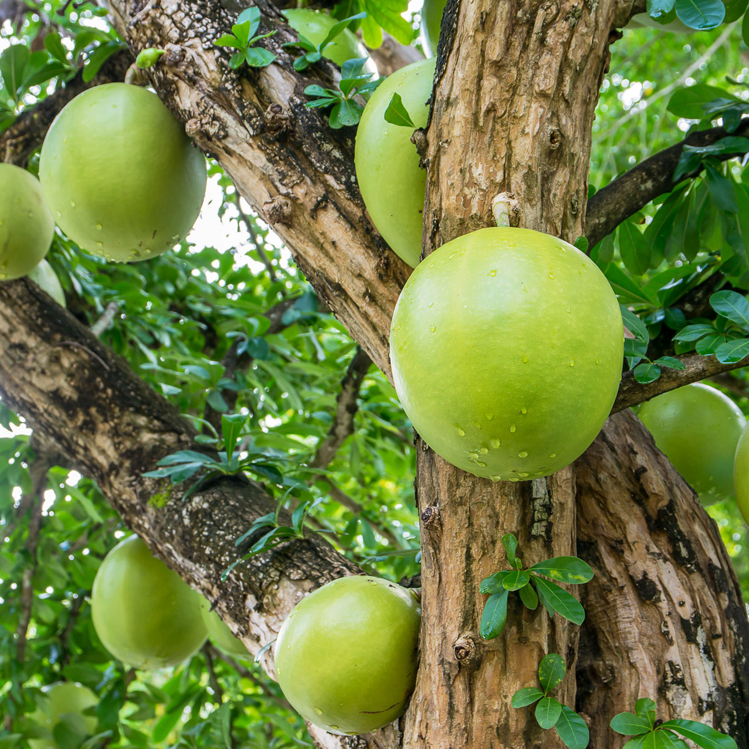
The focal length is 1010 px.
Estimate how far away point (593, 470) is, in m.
0.939
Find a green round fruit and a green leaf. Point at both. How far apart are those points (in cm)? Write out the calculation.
Green round fruit: at (507, 352), depth ≈ 70.9 cm
Green leaf: at (565, 570), depth ≈ 79.8 cm
Difference in the image plane ≈ 17.9 cm
Depth difference = 79.8 - 70.9 = 8.9 cm
Straight-line distance = √(difference in the image plane² + depth difference²) = √(17.9² + 8.9²) = 20.0 cm
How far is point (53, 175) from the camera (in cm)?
107.4
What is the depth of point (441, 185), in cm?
82.0
